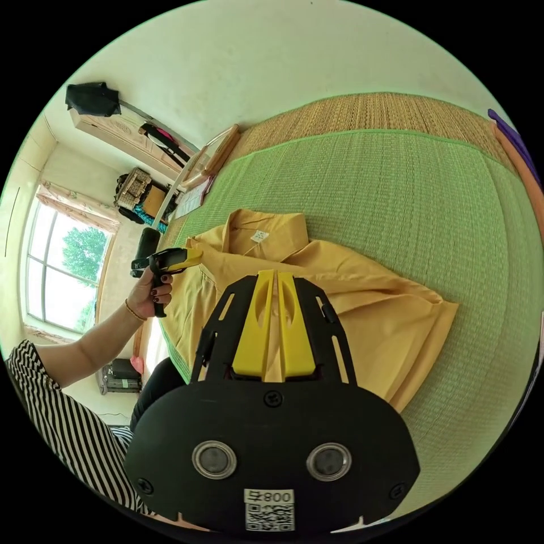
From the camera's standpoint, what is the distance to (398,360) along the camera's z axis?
0.390ft

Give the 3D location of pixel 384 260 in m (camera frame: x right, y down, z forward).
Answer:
(0.133, -0.020, 0.166)

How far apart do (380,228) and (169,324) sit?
530 mm

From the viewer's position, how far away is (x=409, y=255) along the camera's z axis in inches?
5.83

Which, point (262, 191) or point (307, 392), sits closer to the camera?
point (307, 392)

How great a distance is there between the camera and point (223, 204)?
1.399 feet

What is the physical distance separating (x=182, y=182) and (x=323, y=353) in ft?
3.106

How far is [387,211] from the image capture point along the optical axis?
0.568 ft

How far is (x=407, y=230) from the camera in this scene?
0.153m

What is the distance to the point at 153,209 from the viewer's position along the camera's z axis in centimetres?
151.6

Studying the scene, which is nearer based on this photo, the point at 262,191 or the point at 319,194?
the point at 319,194

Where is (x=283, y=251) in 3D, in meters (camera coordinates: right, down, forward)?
(0.012, -0.037, 0.225)

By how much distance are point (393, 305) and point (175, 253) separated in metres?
0.295

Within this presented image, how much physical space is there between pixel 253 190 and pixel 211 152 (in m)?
0.477

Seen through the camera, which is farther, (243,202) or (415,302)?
(243,202)

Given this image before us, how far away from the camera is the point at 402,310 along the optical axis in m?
0.132

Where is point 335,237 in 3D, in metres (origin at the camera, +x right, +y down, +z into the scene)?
(0.085, -0.056, 0.211)

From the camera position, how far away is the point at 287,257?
22.0cm

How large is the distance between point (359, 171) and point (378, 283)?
0.625 feet

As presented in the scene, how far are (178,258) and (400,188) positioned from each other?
0.346 m

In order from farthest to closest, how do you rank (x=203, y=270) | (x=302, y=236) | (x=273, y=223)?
(x=203, y=270) → (x=273, y=223) → (x=302, y=236)

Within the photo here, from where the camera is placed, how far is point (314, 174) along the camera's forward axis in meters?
0.260

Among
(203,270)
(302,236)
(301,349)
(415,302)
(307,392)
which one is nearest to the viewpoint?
(307,392)
